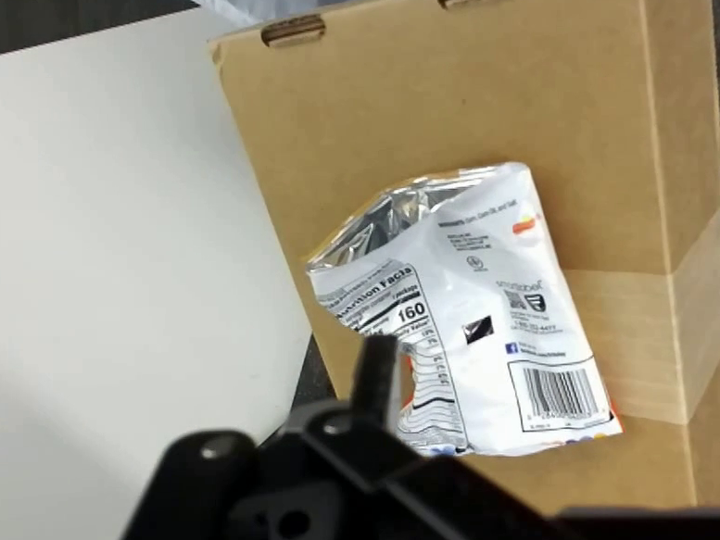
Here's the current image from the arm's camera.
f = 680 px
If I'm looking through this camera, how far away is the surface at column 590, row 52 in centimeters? 23.3
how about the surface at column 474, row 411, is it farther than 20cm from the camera yes
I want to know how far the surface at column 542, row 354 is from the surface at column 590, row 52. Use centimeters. 12.6
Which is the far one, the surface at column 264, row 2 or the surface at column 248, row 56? surface at column 264, row 2
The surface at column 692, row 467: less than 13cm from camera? no
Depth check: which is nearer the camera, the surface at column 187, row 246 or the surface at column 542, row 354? surface at column 542, row 354
